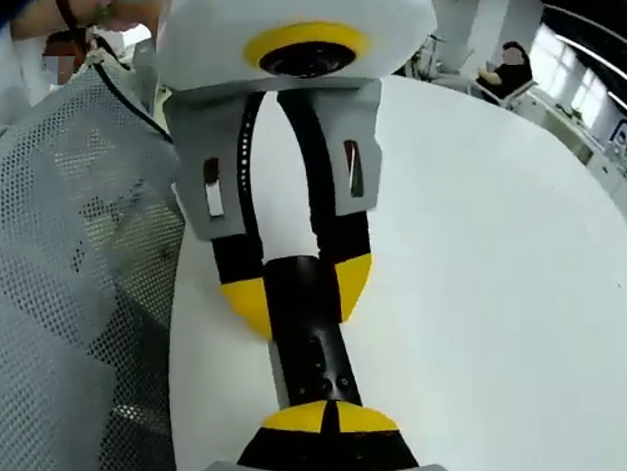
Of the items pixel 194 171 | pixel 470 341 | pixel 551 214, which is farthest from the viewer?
pixel 551 214

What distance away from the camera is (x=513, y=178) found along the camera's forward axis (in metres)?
0.318

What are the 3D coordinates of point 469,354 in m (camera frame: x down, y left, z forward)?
(0.080, -0.109, 0.147)

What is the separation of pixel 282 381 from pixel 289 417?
0.055 meters

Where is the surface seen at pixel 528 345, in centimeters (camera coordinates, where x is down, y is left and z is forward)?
(8.4, -17.9, 14.9)

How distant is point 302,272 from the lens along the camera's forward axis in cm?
17.2

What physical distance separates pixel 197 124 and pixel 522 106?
3.247 metres

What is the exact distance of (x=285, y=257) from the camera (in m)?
0.180

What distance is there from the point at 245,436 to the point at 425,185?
10.89 inches

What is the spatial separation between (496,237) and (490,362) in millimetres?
137

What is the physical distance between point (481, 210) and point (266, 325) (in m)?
0.252

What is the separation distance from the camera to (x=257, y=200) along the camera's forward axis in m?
0.227

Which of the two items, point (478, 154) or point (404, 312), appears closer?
point (404, 312)

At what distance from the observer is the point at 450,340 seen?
0.154m

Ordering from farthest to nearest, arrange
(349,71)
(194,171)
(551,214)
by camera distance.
1. (551,214)
2. (194,171)
3. (349,71)

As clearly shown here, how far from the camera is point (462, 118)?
45.1 centimetres

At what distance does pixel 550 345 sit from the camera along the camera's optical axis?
0.147 metres

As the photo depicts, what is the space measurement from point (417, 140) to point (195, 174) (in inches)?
12.64

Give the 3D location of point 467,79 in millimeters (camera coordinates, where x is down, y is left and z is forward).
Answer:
(-1275, -1147, 1526)

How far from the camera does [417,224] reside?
223mm

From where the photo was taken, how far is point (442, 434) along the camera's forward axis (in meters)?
0.112

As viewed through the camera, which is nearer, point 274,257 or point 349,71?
point 349,71

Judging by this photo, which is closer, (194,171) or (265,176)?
(194,171)
